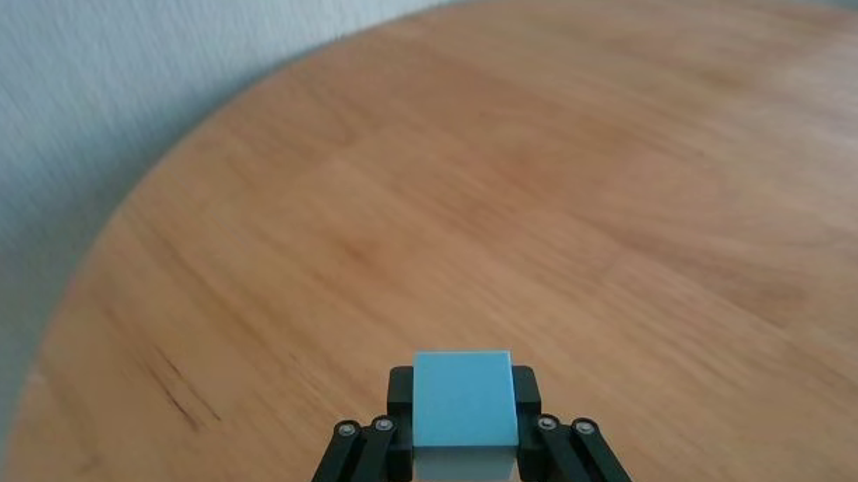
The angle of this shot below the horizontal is 47 deg.
